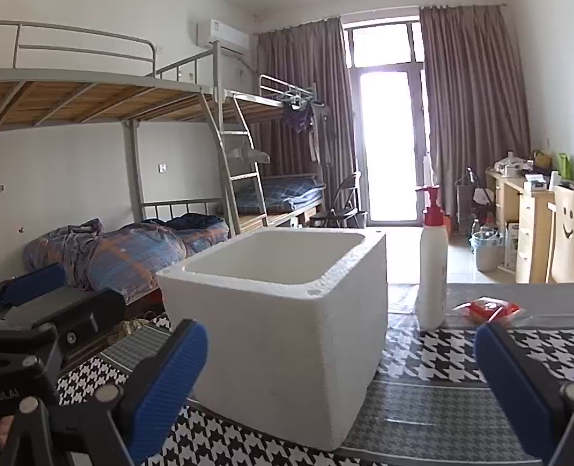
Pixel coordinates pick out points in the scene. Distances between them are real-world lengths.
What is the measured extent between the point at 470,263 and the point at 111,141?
308.3cm

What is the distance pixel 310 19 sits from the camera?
353.1 centimetres

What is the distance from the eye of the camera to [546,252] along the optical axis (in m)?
1.386

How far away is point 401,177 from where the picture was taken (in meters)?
3.686

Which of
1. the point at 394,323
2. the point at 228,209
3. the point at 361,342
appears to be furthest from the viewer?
the point at 228,209

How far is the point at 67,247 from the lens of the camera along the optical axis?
1.624 m

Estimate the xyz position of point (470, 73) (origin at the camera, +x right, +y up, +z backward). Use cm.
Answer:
(195.0, 178.4, -289.9)

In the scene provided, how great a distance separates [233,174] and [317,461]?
2.338 m

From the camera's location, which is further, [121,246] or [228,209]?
[228,209]

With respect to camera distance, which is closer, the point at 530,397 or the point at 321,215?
the point at 530,397

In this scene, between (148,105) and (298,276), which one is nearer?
(298,276)

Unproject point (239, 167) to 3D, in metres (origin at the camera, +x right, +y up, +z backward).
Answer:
(-0.352, 0.465, -2.336)

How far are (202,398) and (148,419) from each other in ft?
0.877

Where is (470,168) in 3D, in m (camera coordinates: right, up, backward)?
(1.956, 0.700, -3.097)

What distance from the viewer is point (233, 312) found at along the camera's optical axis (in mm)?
236

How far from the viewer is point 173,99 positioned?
1.963 m

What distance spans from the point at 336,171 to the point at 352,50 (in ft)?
5.157

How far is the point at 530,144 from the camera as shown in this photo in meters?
2.713

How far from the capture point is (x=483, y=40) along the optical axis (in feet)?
8.913

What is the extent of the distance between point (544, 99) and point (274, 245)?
3.146 metres

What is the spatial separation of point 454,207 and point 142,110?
3217 mm

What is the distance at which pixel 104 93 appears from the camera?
151.1 cm

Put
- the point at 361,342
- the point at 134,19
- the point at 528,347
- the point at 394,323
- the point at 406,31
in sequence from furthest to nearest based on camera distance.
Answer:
the point at 406,31 → the point at 134,19 → the point at 394,323 → the point at 528,347 → the point at 361,342
